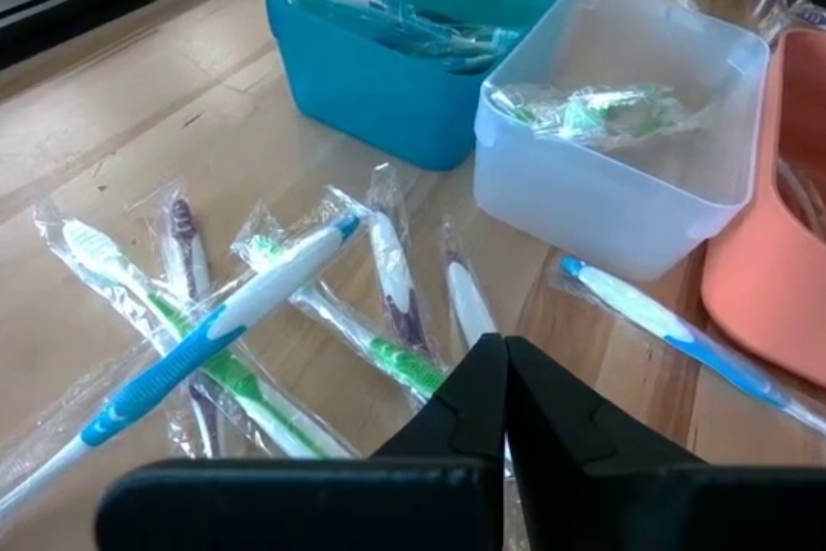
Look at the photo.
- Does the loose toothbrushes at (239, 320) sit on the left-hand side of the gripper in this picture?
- Yes.
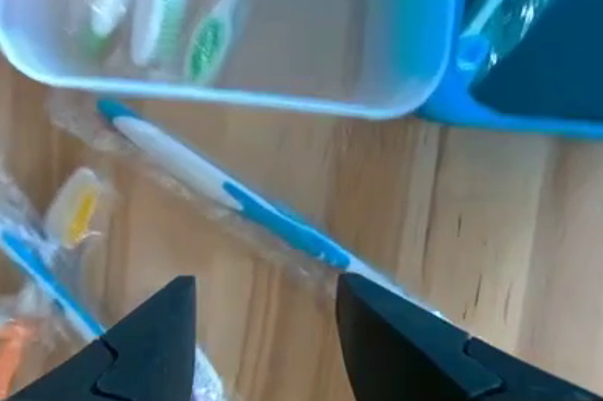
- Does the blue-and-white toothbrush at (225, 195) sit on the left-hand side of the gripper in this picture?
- Yes.
